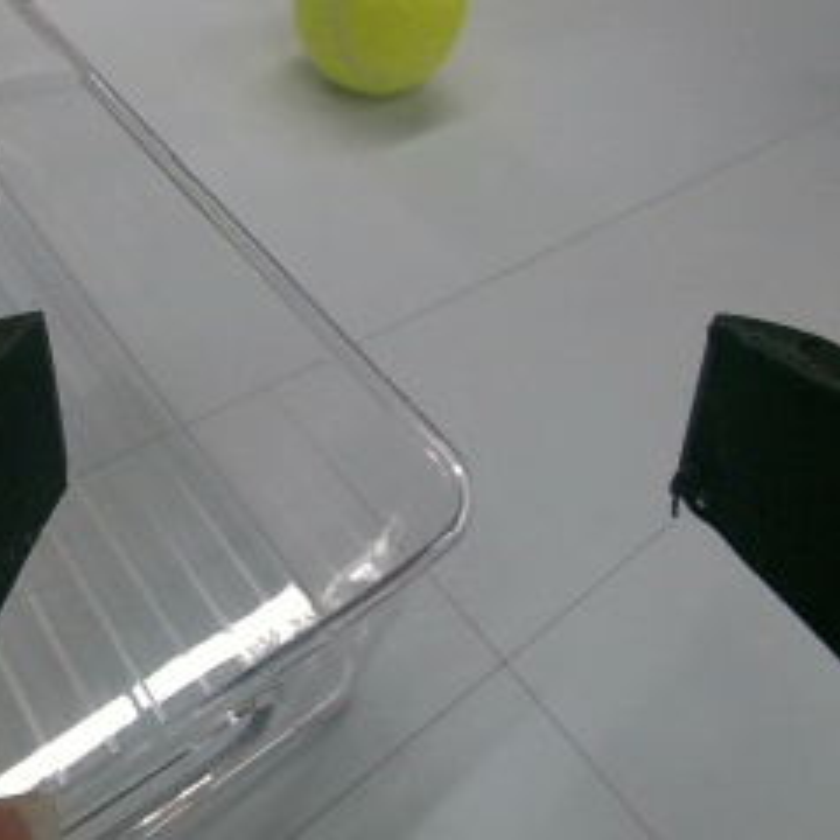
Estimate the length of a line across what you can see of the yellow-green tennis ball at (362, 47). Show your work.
Real size ≈ 5.3 cm
Edges: (306, 47), (449, 47)
Size in pixels = 449 - 306 = 143 px
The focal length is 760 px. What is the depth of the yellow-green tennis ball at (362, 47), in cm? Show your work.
Depth = focal length * real size / size in pixels = 760 * 5.3 / 143 = 28.2 cm
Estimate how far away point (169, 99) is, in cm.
28.0
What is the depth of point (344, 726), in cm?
15.1
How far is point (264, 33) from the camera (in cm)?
32.3
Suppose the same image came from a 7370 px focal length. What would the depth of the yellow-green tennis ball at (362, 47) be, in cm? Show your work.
Depth = focal length * real size / size in pixels = 7370 * 5.3 / 143 = 273.2 cm
